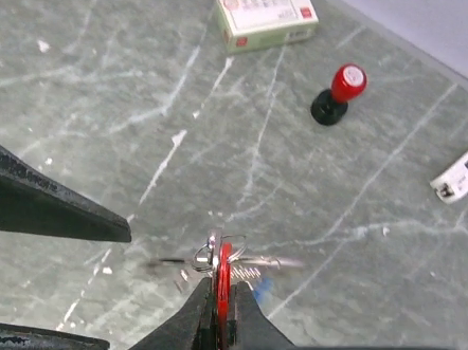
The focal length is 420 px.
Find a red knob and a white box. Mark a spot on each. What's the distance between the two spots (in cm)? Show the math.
Red knob: pixel (348, 84), depth ~ 43.9 cm
White box: pixel (273, 17), depth ~ 48.3 cm
Offset in the image plane ~ 12.1 cm
Depth offset = 48.3 - 43.9 = 4.4 cm
Straight-line distance = sqrt(offset in the image plane**2 + depth offset**2) = sqrt(12.1**2 + 4.4**2) = 12.9 cm
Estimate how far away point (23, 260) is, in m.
0.398
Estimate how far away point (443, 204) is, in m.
0.520
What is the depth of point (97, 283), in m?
0.409
